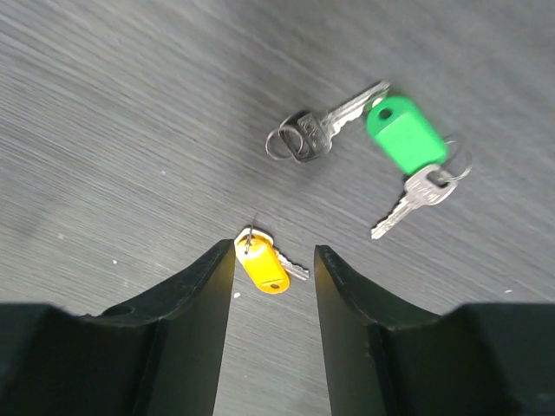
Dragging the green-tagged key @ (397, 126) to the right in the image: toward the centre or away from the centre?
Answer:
away from the centre
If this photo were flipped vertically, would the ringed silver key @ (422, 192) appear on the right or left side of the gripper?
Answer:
right
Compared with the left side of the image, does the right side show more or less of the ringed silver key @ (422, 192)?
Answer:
more
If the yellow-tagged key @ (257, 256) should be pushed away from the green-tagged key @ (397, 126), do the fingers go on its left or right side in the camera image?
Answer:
right
